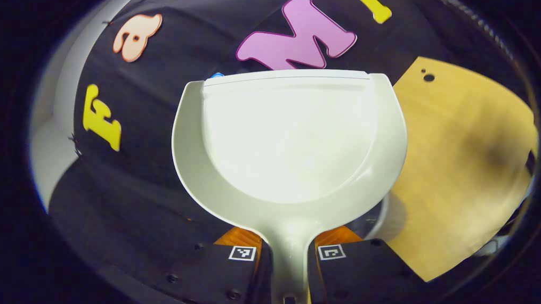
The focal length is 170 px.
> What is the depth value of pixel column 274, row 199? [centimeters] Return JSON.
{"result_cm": 12.5}
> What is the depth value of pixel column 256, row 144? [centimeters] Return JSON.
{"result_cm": 12.9}
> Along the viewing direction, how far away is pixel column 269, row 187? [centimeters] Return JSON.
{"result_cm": 12.6}
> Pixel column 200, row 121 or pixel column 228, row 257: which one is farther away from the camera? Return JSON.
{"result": "pixel column 200, row 121"}
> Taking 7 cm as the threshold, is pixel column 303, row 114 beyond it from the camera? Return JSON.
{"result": true}
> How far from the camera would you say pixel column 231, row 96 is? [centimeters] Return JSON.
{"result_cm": 13.1}
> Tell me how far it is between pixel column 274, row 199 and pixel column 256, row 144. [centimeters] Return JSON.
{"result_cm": 5.0}
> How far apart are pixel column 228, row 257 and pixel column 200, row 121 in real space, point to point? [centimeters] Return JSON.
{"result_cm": 11.7}
